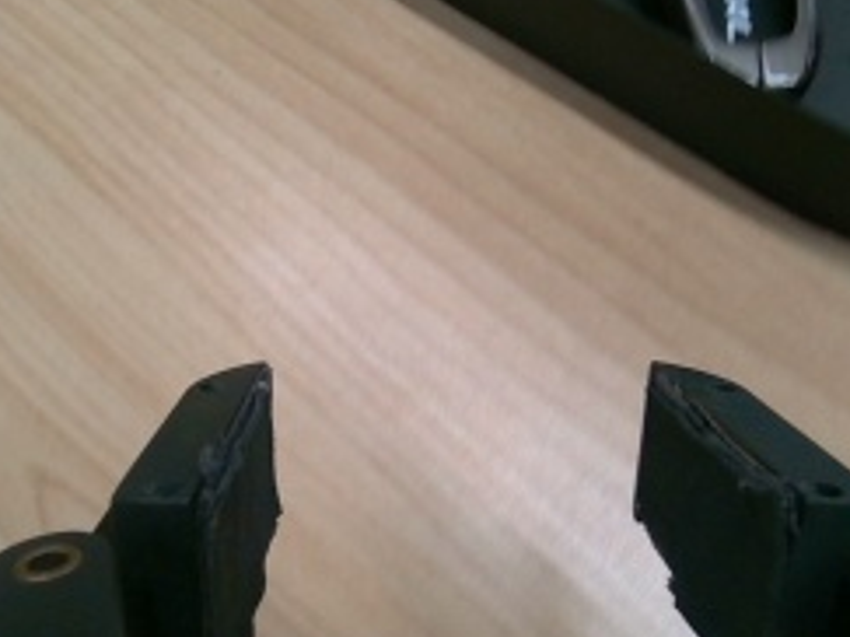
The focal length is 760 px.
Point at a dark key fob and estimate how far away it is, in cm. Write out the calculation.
Pixel: (736, 1)
Opposite edges: (676, 24), (816, 24)
Span in the image = 816 − 676 = 140 px
Real span ≈ 3.4 cm
Distance from the camera = focal length × real span ÷ span in the image = 760 × 3.4 ÷ 140 = 18.5 cm
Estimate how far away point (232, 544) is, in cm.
7.7
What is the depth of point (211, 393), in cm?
9.2
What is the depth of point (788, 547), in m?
0.070
